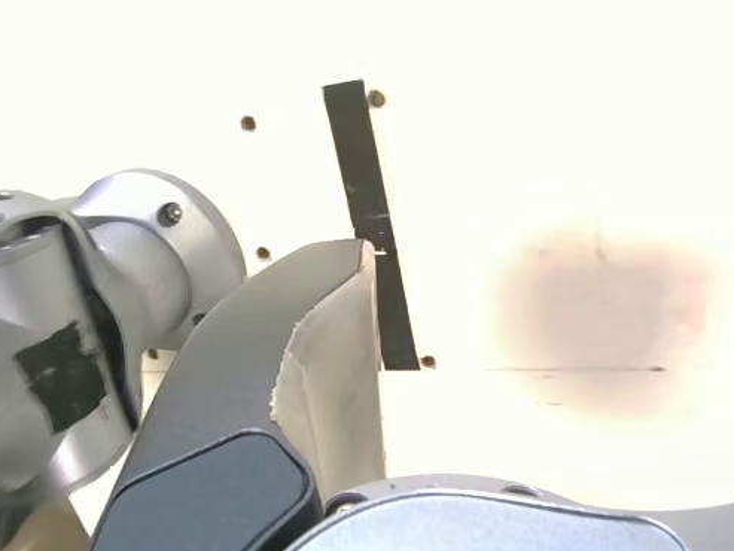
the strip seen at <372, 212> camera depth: 28.1 centimeters.
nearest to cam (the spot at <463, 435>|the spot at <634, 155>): The spot at <634, 155>.
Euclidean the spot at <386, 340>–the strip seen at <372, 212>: 7.1 centimeters.
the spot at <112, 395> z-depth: 25.0 centimeters.
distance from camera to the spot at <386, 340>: 31.0 centimeters.
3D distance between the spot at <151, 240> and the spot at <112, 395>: 7.9 centimeters.
